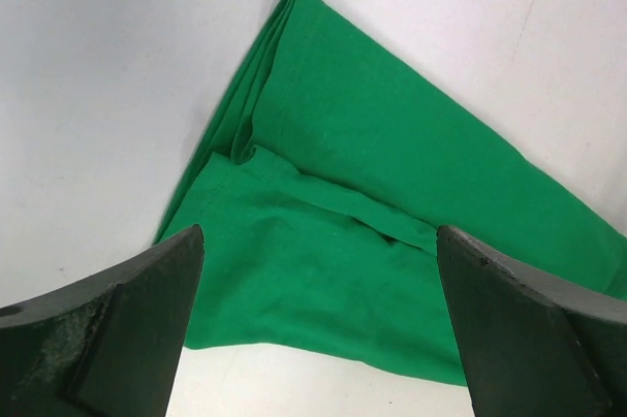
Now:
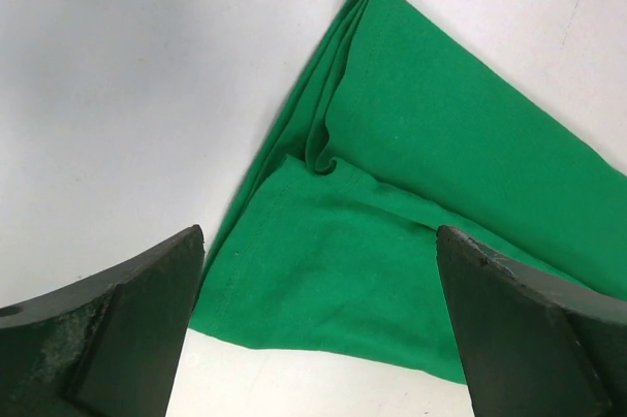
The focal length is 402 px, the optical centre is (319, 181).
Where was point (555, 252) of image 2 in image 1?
hidden
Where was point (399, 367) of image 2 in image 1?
[340, 359]
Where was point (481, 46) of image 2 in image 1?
[407, 51]
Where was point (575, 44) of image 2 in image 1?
[496, 50]
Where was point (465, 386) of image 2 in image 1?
[407, 375]
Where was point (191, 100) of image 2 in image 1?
[119, 101]
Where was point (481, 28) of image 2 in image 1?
[406, 34]
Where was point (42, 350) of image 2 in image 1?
on the gripper
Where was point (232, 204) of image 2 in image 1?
[166, 203]
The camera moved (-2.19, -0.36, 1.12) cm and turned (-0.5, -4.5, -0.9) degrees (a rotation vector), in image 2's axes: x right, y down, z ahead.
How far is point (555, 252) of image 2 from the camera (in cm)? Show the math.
In image 1: hidden, so can't triangulate
Depth by eye: about 32.5 cm
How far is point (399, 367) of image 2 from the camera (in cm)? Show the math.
In image 1: (340, 359)
Lens distortion: small
Corrected for the turn = (340, 359) rotated by (0.5, 4.5, 0.9) degrees = (369, 357)
Shift in x = 369 - 399 = -30 px
Pixels from centre = 369 - 319 = 50 px
Depth = (focal length * move right - pixels from centre * move ahead) / shift = (402 * (-2.19) - 50 * 1.12) / (-30) = (-880.38 - 56) / (-30) = -936.38 / (-30) = 31.2 cm
